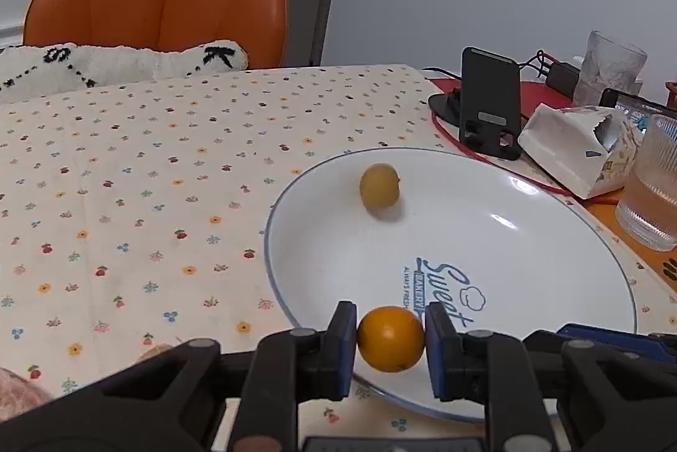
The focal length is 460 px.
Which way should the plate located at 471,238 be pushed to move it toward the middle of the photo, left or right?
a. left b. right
a.
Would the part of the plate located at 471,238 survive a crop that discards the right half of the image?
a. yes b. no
b.
